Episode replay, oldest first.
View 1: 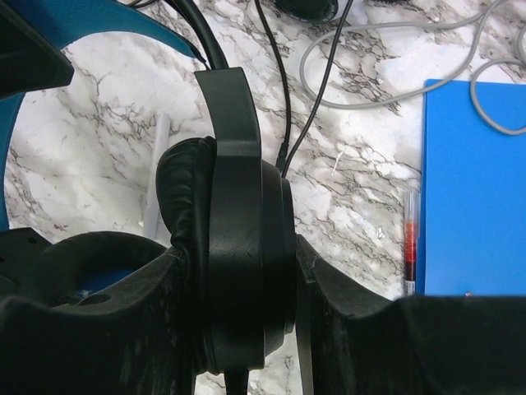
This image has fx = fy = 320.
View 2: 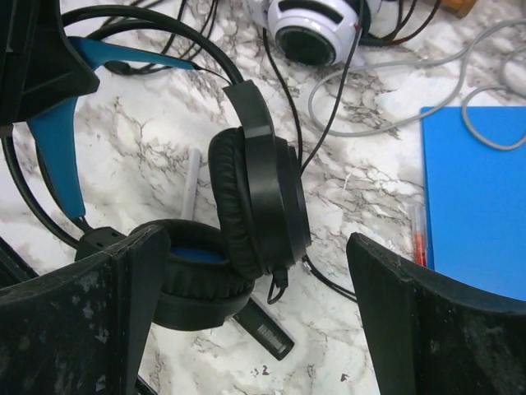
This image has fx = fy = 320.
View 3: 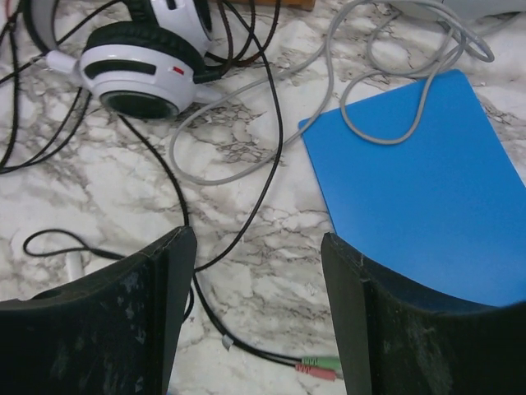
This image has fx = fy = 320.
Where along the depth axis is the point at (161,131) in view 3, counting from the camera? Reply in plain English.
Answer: Close to 0.331 m.
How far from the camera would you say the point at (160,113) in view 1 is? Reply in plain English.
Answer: 0.319 m.
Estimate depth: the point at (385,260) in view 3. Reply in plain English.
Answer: Roughly 0.271 m.
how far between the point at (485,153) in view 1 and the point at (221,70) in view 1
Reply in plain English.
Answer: Around 0.288 m.
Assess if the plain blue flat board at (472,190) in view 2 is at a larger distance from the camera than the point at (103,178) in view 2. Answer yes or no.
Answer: No
